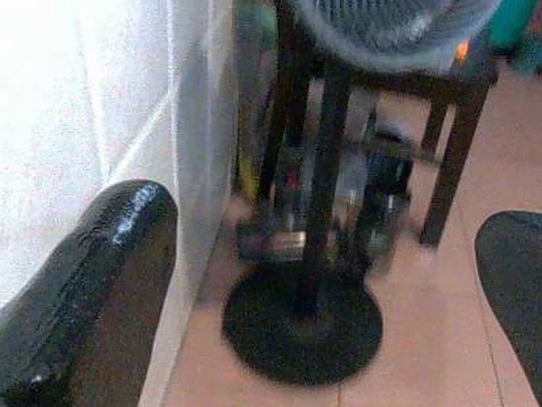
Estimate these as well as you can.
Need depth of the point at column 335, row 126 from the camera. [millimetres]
721 mm
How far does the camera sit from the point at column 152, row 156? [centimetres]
57.2 cm
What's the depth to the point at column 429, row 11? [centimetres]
52.9 cm
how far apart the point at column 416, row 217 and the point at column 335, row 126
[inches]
20.3 in
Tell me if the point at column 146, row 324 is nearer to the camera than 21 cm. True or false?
true
